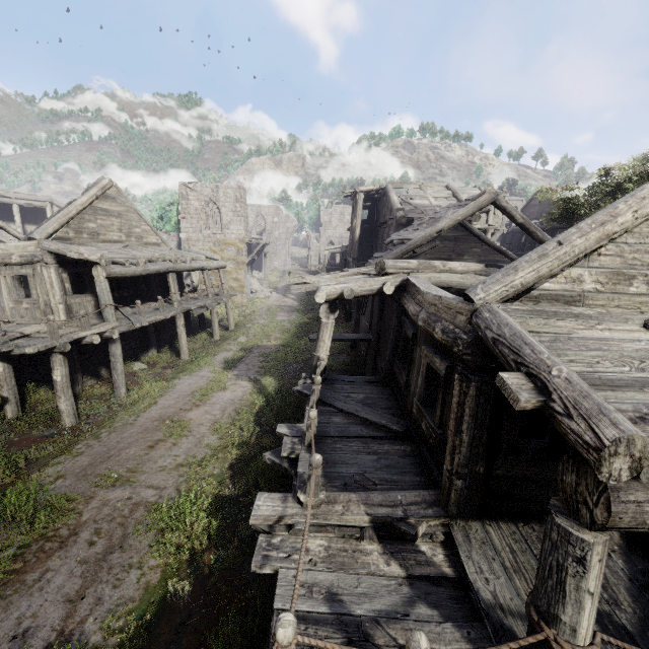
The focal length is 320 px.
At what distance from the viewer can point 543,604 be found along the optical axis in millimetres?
2834

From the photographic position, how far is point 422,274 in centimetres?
895

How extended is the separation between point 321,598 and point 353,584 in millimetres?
434

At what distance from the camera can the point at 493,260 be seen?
1806 cm

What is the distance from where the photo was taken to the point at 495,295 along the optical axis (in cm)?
458

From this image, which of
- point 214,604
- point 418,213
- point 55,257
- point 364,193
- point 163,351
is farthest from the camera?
point 364,193

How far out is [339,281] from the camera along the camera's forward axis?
9.75 metres

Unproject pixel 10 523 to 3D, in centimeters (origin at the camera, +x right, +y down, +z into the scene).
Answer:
(-625, 397, 646)

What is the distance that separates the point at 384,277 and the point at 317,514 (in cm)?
618

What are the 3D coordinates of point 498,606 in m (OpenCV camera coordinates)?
(1.96, 3.18, 3.66)

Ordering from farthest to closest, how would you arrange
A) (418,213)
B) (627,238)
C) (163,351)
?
(418,213) → (163,351) → (627,238)

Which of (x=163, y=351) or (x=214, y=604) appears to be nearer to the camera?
(x=214, y=604)

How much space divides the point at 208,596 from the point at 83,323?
31.6ft

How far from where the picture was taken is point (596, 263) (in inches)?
181

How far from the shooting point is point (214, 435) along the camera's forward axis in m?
10.0

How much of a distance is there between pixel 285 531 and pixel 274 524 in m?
0.24

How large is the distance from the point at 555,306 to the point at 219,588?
709 centimetres

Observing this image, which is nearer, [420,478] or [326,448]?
[420,478]

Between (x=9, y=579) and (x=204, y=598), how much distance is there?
3324mm

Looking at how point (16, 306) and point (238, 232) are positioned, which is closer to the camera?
point (16, 306)

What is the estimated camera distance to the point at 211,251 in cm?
3181

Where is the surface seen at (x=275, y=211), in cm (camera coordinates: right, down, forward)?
(-822, -1890, 5425)

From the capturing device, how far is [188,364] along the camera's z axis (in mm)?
15867
